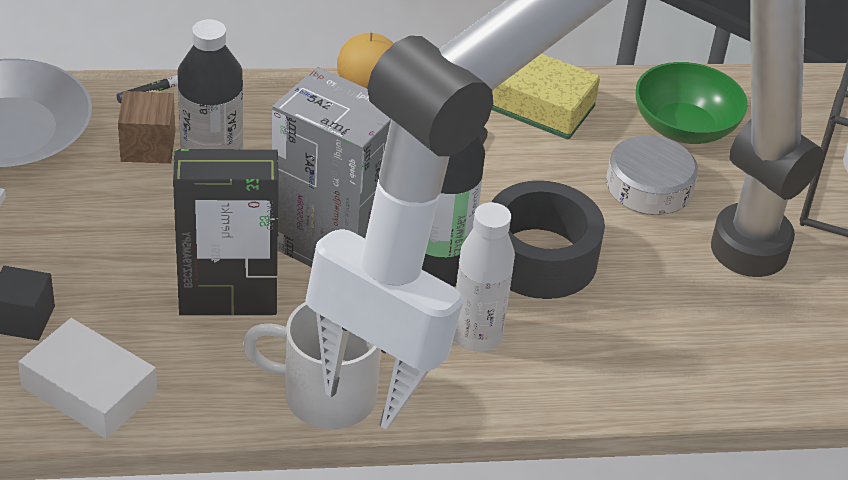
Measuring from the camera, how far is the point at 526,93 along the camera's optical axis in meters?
1.655

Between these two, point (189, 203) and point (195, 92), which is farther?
point (195, 92)

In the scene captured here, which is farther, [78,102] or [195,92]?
[78,102]

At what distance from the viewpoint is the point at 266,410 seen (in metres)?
1.384

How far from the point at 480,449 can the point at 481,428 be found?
0.017m

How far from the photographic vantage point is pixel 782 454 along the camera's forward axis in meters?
2.444

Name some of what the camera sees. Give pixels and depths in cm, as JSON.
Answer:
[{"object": "sponge", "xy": [548, 95], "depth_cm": 165.3}, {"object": "box", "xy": [325, 161], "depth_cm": 141.4}]

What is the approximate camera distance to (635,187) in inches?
61.94

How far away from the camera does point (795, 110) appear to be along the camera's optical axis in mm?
1404

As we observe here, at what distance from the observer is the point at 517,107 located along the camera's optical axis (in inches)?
65.83

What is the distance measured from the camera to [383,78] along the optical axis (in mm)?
1061

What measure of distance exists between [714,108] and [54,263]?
0.682m

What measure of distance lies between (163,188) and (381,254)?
0.502 metres

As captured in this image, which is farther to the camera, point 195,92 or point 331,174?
point 195,92

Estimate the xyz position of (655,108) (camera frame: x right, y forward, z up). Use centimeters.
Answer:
(23.7, 170.3, 13.4)

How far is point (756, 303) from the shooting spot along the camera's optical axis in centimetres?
151.7

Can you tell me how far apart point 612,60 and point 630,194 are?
1.565 meters

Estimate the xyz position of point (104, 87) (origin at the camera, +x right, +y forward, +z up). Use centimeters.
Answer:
(-32.1, 167.6, 15.3)
